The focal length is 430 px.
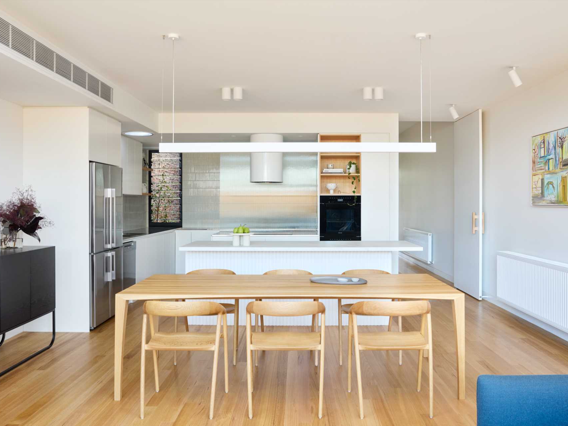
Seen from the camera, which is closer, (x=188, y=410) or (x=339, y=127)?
(x=188, y=410)

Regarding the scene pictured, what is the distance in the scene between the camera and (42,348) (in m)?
3.98

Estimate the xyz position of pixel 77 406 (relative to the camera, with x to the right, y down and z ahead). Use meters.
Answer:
(-1.34, 1.26, 2.81)

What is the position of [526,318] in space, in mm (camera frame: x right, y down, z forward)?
(2751, 1193, 4855)

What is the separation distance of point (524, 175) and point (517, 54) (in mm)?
1708

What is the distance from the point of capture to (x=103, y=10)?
2.85 meters

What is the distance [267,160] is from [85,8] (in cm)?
398

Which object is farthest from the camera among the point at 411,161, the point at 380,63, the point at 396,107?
the point at 411,161

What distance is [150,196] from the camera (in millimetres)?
7756

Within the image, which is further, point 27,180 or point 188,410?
point 27,180

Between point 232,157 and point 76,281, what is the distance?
3.65 meters

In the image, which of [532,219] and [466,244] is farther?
[466,244]

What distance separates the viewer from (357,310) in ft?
8.93

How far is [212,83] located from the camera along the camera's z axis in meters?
4.60

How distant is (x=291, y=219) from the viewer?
290 inches

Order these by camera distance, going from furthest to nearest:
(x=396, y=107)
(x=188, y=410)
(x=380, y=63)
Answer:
(x=396, y=107), (x=380, y=63), (x=188, y=410)

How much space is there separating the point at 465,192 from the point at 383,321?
2528 mm

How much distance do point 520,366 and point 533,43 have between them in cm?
263

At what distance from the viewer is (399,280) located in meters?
3.50

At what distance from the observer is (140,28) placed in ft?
10.3

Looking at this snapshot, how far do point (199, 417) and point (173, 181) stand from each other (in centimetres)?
557

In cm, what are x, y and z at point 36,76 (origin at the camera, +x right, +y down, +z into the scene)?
(-194, -107, 339)

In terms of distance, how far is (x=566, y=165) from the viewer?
13.6 feet
